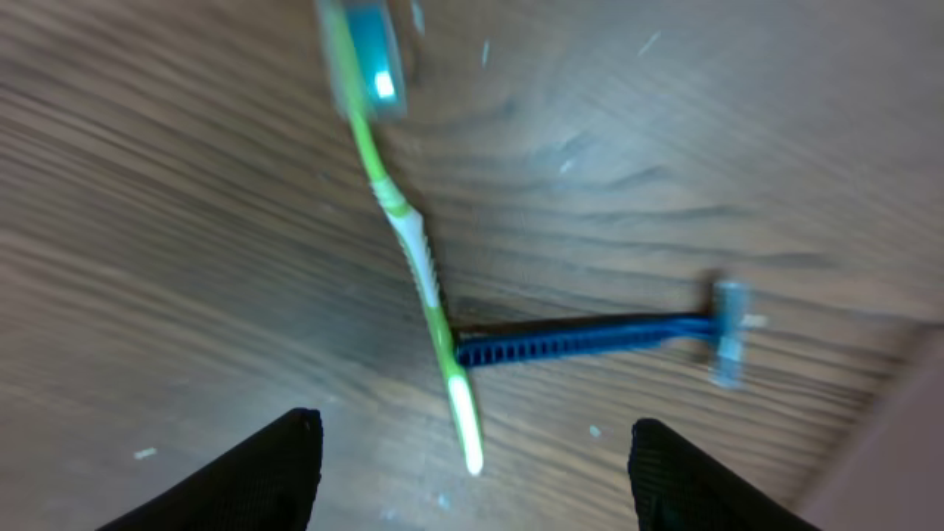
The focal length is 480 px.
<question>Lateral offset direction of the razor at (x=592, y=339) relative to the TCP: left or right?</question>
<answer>Right.</answer>
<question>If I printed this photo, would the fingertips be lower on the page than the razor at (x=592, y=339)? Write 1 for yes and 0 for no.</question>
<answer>1.</answer>
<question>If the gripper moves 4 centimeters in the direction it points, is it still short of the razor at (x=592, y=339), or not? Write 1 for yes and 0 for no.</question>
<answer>1</answer>
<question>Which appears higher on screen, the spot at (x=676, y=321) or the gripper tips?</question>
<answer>The spot at (x=676, y=321).</answer>
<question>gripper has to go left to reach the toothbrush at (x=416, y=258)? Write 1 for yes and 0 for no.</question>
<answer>1</answer>
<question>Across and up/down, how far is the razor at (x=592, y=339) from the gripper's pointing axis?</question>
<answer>Right by 4.8 centimeters; down by 3.8 centimeters.</answer>
